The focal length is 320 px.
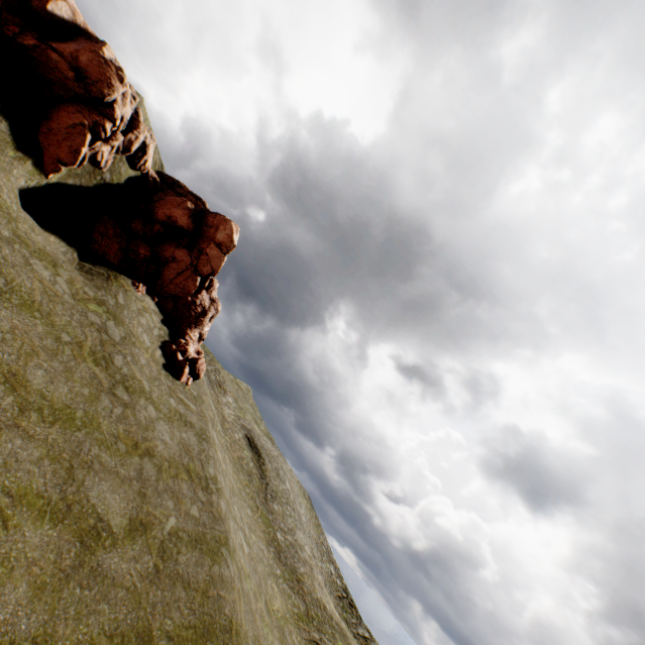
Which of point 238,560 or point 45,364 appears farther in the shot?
point 238,560

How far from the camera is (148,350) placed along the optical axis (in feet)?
60.8

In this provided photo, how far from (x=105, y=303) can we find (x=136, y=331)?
235 cm

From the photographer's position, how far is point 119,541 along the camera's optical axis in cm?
1054

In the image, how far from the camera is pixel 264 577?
23017 mm

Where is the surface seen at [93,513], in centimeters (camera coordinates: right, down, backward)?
(-732, 608, -1025)

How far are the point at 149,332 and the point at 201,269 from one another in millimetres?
6064

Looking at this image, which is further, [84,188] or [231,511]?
[231,511]

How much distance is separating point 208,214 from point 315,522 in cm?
5116

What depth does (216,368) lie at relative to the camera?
4959cm

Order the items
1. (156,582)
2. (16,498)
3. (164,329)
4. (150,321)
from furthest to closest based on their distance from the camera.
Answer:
(164,329) > (150,321) > (156,582) > (16,498)

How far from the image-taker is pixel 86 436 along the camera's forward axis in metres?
11.5

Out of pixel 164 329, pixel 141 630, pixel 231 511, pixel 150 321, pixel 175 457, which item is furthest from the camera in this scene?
pixel 164 329

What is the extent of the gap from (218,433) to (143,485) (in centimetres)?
1105

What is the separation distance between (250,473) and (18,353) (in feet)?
97.0

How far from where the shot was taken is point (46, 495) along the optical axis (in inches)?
364

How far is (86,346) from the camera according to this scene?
13.7 meters

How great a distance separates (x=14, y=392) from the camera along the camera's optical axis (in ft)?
32.2

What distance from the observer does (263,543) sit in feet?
91.7

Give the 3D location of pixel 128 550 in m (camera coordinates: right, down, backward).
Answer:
(-6.44, 7.56, -10.66)

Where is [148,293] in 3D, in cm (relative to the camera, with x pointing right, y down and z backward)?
(-1166, -196, -2159)

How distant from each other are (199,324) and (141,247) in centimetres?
667

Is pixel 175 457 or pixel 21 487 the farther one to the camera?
pixel 175 457
